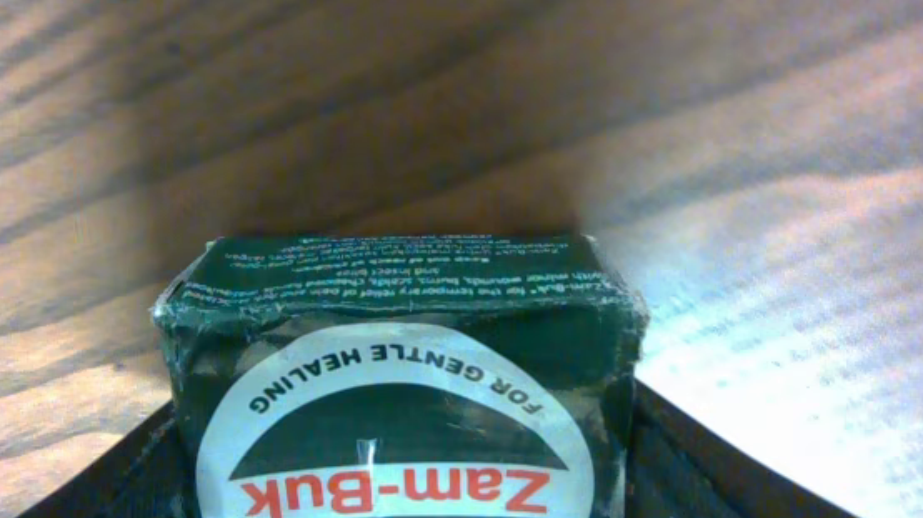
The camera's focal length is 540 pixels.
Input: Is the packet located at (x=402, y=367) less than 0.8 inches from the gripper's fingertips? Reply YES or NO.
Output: NO
